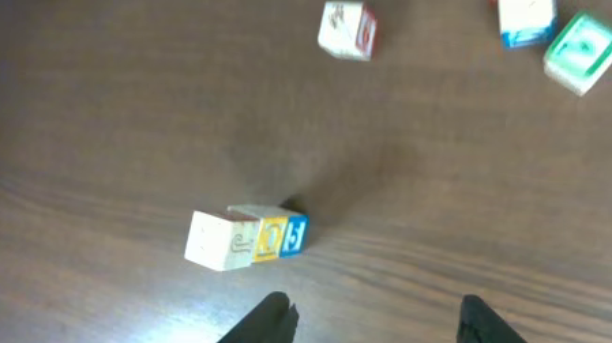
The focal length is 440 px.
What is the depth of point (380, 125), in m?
0.33
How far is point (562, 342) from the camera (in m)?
0.27
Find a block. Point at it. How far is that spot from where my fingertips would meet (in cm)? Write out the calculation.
Where the fingertips would meet: pixel (369, 315), depth ~ 9.5 cm
Block: pixel (585, 48), depth ~ 25.3 cm
Forward = object depth - fingertip depth = 25.3 - 9.5 = 15.8 cm
Right of the fingertips ~ 12.3 cm
Down from the fingertips ~ -9.5 cm
Total distance = sqrt(forward**2 + right**2 + down**2) = sqrt(15.8**2 + 12.3**2 + (-9.5)**2) = 22.2 cm
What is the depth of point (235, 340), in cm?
7.0
